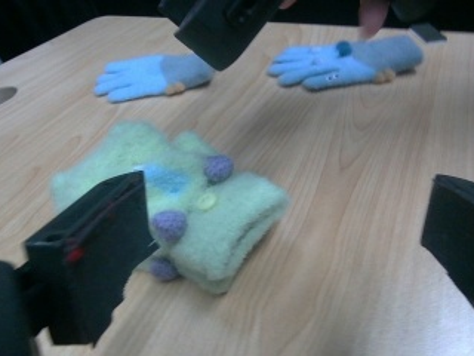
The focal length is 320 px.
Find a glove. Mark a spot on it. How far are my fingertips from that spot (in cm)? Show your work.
Where the fingertips would meet: at (283, 199), depth ≈ 11.4 cm
Glove: at (344, 63), depth ≈ 29.7 cm
Forward = object depth - fingertip depth = 29.7 - 11.4 = 18.3 cm
Right of the fingertips ≈ 7.2 cm
Down from the fingertips ≈ -11.4 cm
Total distance = sqrt(forward^2 + right^2 + down^2) = sqrt(18.3^2 + 7.2^2 + (-11.4)^2) = 22.7 cm
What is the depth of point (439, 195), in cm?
8.3
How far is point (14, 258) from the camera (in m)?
0.192
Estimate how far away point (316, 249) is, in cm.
17.3
